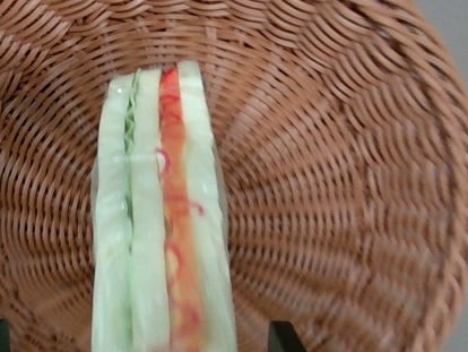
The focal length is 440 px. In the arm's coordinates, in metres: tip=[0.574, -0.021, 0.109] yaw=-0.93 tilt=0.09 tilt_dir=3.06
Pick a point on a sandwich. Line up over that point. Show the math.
Sandwich: at (162, 239)
Spot straight below the gripper: (142, 327)
Offset right in the picture: about 0.008 m
Offset up in the picture: about 0.032 m
Picture right, in the arm's axes = (cos(yaw), sin(yaw)) = (cos(-0.93), sin(-0.93)) = (0.598, -0.802)
Picture up, in the arm's axes = (-sin(yaw), cos(yaw)) = (0.802, 0.598)
Move = offset right * picture right + offset up * picture up = 0.008 * (0.598, -0.802) + 0.032 * (0.802, 0.598) = (0.030, 0.013) m
New position = tip + move = (0.574, -0.021) + (0.030, 0.013) = (0.604, -0.008) m
Distance to move = sqrt(0.030^2 + 0.013^2) = 0.033 m
Lined up before the move (within 0.02 m)? 0.033 >= 0.02, so no
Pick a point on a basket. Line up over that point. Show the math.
Basket: at (353, 194)
Spot straight below the gripper: (142, 327)
Offset right in the picture: about 0.107 m
Offset up in the picture: about 0.028 m
Picture right, in the arm's axes = (cos(yaw), sin(yaw)) = (cos(-0.93), sin(-0.93)) = (0.598, -0.802)
Picture up, in the arm's axes = (-sin(yaw), cos(yaw)) = (0.802, 0.598)
Move = offset right * picture right + offset up * picture up = 0.107 * (0.598, -0.802) + 0.028 * (0.802, 0.598) = (0.086, -0.069) m
New position = tip + move = (0.574, -0.021) + (0.086, -0.069) = (0.660, -0.090) m
Distance to move = sqrt(0.086^2 + (-0.069)^2) = 0.110 m
Lined up before the move (within 0.02 m)? 0.110 >= 0.02, so no
